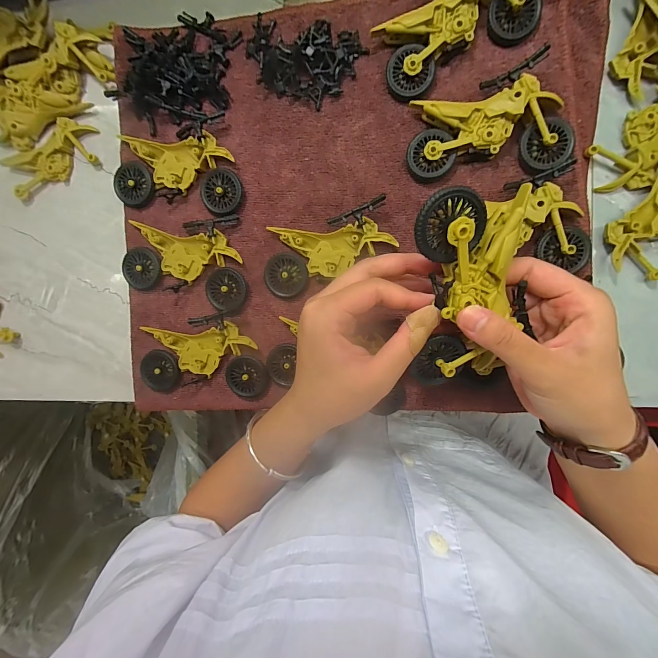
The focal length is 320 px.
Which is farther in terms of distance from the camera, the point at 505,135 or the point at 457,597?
the point at 505,135

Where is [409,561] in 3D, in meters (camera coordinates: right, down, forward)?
(0.044, 0.127, 0.177)

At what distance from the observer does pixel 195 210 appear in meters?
0.29

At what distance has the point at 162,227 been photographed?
294mm

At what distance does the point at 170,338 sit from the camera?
293mm

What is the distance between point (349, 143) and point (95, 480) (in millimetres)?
839

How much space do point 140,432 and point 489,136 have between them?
856mm

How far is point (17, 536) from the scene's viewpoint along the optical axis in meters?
0.56

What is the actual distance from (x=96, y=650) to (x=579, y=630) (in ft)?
0.74

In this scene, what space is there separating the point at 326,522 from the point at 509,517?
0.12 m

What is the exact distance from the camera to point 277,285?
0.28 m

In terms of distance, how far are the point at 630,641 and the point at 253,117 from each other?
1.331 feet

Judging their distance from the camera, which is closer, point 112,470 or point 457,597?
point 457,597

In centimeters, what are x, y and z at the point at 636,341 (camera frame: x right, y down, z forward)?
(24.6, 1.0, 25.9)

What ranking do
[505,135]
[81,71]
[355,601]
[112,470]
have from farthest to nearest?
[112,470]
[81,71]
[505,135]
[355,601]

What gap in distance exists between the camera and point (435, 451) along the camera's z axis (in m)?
0.29

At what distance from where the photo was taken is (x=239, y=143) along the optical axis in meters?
0.28

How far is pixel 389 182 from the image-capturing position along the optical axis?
0.879 ft

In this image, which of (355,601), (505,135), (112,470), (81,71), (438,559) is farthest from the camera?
(112,470)

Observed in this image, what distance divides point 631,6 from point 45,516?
3.429 ft

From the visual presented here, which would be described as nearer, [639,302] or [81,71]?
[639,302]

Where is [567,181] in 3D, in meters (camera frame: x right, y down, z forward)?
(0.184, -0.114, 0.250)

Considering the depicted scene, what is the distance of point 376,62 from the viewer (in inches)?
10.29
